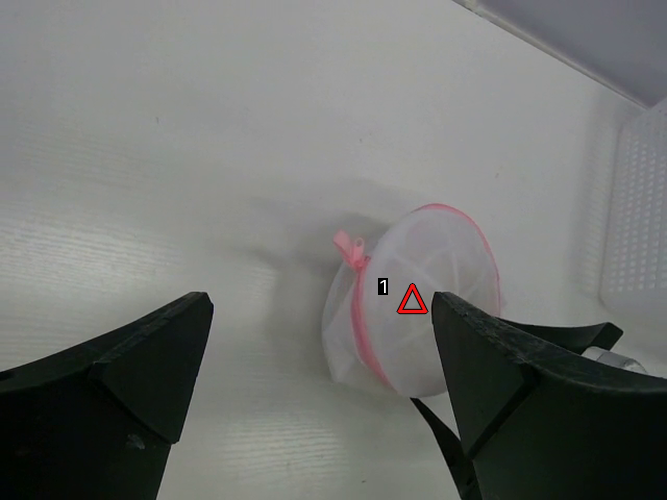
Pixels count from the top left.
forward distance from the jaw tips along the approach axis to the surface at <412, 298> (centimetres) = 7.8
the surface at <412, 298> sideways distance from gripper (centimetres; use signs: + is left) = -6.0
